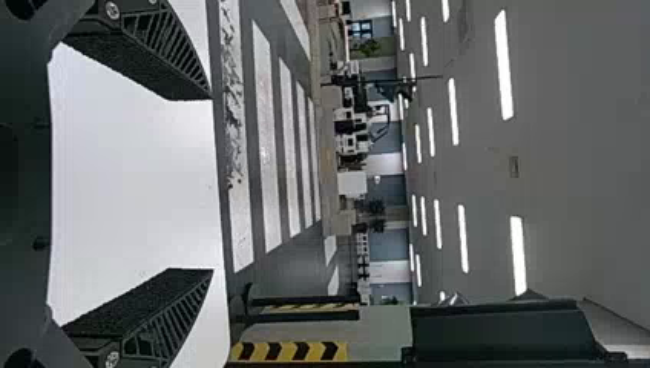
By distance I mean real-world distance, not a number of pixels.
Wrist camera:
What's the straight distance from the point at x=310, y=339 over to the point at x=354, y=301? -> 0.45 m or so.
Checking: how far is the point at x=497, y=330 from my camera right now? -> Depth: 1.41 m.
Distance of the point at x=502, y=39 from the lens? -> Maybe 3.87 m.
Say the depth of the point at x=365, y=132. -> Roughly 9.62 m.
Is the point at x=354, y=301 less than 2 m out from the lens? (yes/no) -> no
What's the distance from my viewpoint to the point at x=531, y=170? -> Roughly 3.46 m.
